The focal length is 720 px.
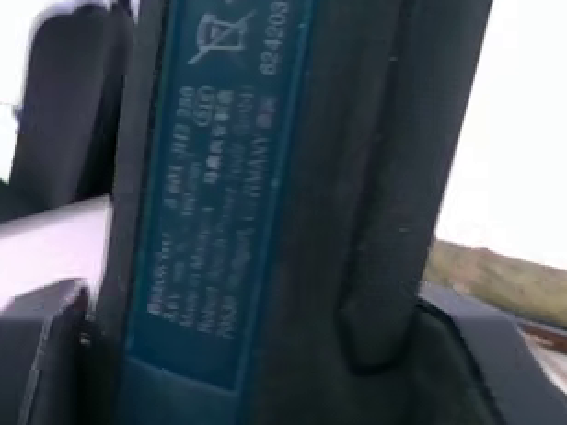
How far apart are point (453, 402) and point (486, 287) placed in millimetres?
576

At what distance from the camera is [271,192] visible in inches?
2.70

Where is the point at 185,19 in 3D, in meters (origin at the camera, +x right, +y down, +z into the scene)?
(-0.010, -0.018, 0.070)

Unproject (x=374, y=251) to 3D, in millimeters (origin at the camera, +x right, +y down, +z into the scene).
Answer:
(9, 4, 73)

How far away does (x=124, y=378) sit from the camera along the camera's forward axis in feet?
0.247

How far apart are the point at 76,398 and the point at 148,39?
0.041m

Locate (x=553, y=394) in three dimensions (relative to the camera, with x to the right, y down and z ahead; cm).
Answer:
(2.4, 1.7, 7.0)

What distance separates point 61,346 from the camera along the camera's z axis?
0.076 meters

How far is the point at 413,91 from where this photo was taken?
0.070 metres

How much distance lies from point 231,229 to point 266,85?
0.045 ft

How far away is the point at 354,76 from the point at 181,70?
0.053ft

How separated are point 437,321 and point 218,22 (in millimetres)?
38

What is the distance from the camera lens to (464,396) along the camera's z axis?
0.070 m

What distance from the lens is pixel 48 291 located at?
87 mm

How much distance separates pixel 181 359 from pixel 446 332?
27mm

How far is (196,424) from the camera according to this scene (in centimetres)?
7.3

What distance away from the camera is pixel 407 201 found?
0.073 metres

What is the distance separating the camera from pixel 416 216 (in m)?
0.075
